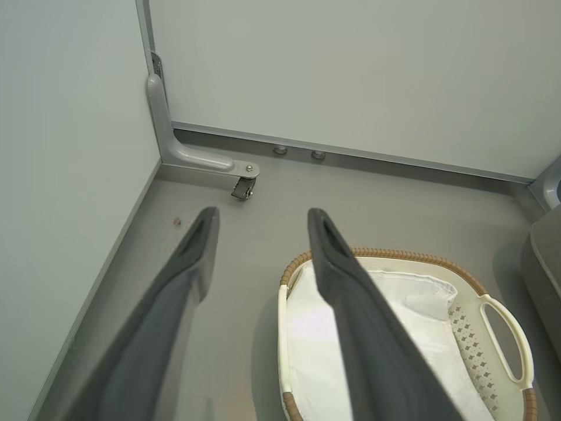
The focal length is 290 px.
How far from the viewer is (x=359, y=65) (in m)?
0.544

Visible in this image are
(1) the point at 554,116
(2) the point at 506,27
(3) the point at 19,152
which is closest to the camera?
(3) the point at 19,152

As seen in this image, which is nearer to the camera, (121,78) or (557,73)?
(121,78)

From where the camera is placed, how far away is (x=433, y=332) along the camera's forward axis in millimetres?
457

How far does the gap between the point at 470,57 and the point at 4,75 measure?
26.59 inches

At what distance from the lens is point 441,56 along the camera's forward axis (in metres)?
0.529

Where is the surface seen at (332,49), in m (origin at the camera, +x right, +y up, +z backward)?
(0.095, 0.296, -0.522)

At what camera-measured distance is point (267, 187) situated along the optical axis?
26.68 inches

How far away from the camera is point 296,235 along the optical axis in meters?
0.603

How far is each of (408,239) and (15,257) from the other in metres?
0.664

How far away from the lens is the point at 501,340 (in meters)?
0.388

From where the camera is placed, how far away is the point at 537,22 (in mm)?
480

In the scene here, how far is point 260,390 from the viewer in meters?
0.420

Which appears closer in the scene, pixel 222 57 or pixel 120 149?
pixel 120 149

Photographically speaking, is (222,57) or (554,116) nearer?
(222,57)

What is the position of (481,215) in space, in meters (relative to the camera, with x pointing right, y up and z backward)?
(0.495, -0.012, -0.739)

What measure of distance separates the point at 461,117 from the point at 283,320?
58.0 cm

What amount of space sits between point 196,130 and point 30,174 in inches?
17.85

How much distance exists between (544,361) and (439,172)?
1.576ft

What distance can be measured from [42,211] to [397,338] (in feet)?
1.098

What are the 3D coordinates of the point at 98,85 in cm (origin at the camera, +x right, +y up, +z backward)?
(-21.8, 15.1, -31.8)

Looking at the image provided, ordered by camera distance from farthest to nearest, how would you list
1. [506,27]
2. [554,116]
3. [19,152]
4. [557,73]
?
1. [554,116]
2. [557,73]
3. [506,27]
4. [19,152]

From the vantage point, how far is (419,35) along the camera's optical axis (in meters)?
0.503
